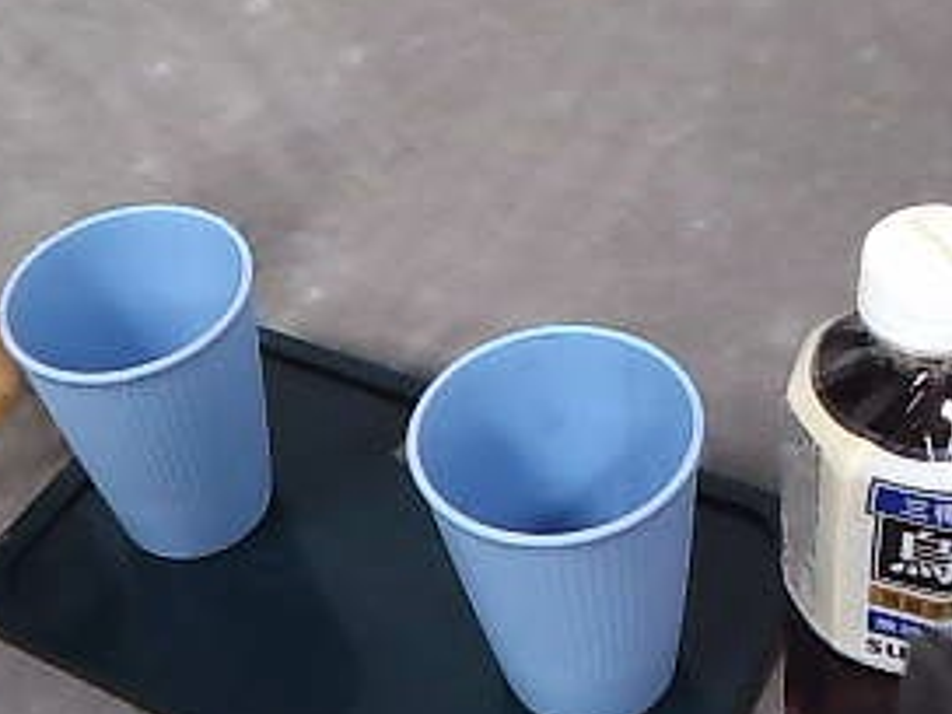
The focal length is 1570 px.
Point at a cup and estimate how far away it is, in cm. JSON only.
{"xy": [554, 439], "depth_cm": 48.7}
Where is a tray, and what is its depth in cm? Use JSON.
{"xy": [320, 649], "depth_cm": 52.2}
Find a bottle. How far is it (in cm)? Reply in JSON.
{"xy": [929, 404], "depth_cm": 34.0}
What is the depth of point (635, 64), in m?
0.740
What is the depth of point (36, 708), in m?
0.526
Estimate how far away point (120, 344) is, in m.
0.548
